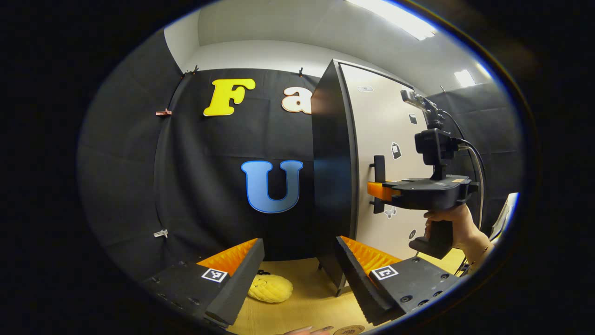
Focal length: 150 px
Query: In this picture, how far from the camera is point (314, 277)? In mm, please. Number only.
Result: 473
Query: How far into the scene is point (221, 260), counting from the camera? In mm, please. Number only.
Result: 89
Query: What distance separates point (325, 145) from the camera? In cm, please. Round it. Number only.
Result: 46
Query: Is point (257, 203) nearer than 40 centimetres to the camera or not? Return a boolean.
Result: False
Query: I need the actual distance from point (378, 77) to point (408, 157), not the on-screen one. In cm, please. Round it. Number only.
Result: 29
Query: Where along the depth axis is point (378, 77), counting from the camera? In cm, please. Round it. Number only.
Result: 33
